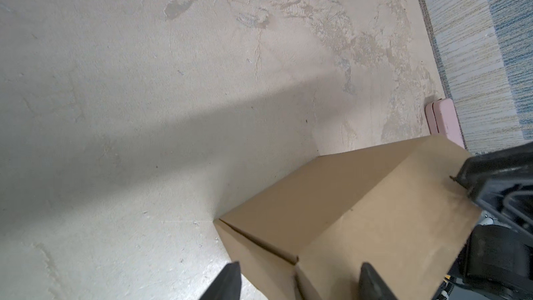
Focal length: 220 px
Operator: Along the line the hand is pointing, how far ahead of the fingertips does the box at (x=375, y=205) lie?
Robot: 35 mm
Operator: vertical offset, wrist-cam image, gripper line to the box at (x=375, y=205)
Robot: 6 mm up
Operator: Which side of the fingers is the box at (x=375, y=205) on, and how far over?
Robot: 42 mm right
